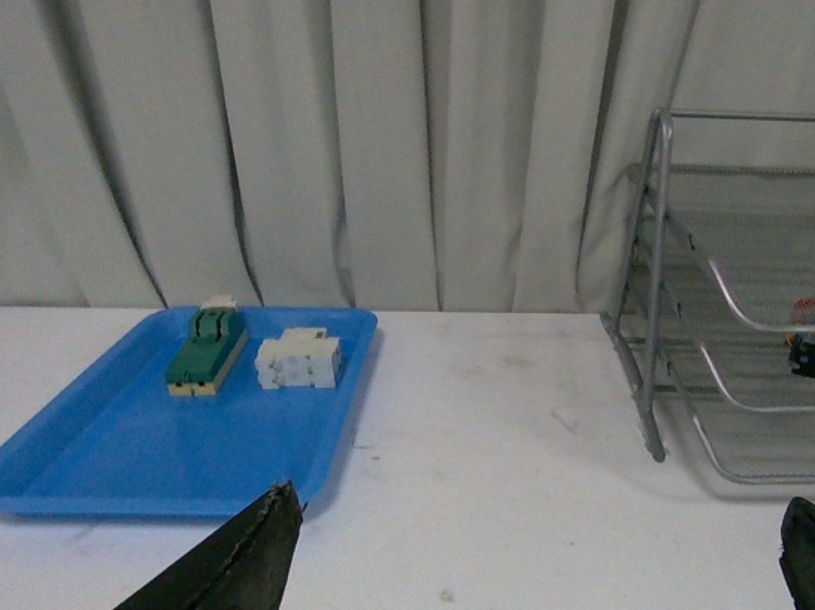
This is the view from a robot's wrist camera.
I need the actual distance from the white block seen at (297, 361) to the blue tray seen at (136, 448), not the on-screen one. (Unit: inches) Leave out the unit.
6.1
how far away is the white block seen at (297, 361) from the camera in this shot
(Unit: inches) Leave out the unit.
22.4
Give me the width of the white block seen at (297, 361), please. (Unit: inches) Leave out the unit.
3.1
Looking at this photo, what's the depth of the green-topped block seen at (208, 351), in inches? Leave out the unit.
23.2
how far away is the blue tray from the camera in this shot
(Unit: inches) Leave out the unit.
20.3
